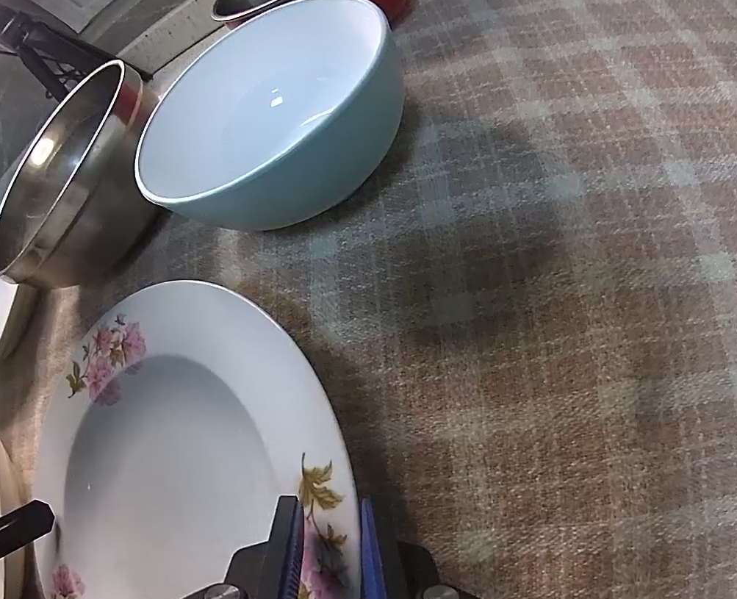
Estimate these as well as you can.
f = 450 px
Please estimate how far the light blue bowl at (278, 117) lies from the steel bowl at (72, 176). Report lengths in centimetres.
9.5 cm.

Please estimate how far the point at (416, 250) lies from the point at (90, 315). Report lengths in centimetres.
20.9 cm.

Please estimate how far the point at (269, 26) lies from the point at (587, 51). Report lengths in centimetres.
14.1 cm.

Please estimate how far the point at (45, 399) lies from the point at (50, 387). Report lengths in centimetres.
1.0 cm.

